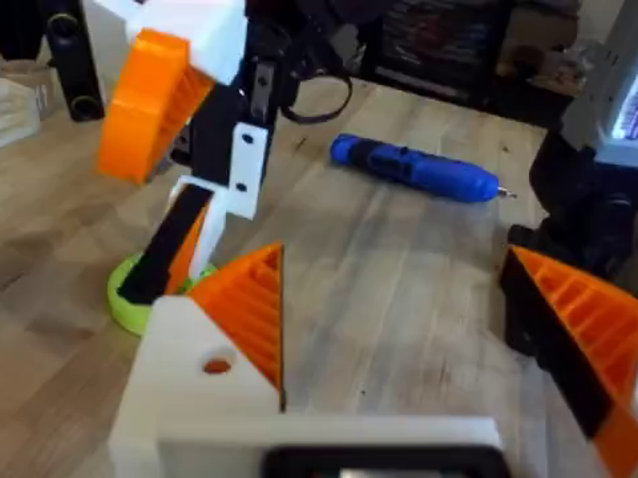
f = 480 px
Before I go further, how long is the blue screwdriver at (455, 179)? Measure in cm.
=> around 25.1 cm
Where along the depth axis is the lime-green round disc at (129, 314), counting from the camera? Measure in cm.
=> It's roughly 35.8 cm from the lens.
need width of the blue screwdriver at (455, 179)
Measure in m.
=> That'd be about 0.045 m.
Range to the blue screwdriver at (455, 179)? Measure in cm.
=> That's 58.0 cm.
